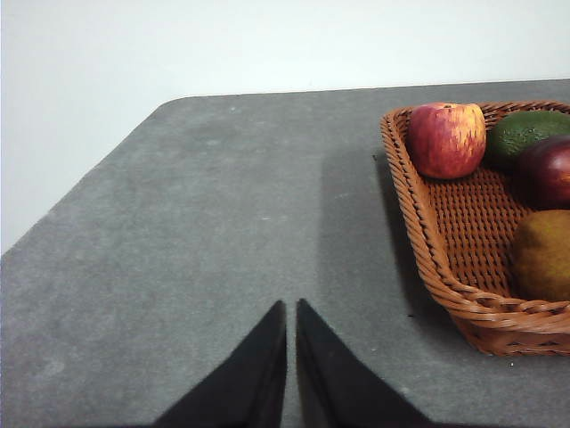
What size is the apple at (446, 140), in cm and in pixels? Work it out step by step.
Real size ≈ 6.8 cm
Edge pixels: (446, 102), (446, 178)
Size in the image = 178 - 102 = 76 px
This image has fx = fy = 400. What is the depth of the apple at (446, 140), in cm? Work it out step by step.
Distance = focal length × real size / size in the image = 400 × 6.8 / 76 = 35.8 cm
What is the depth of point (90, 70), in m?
0.712
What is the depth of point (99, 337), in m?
0.271
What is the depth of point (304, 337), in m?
0.098
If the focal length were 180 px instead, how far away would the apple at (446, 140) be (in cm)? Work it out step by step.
Distance = focal length × real size / size in the image = 180 × 6.8 / 76 = 16.1 cm
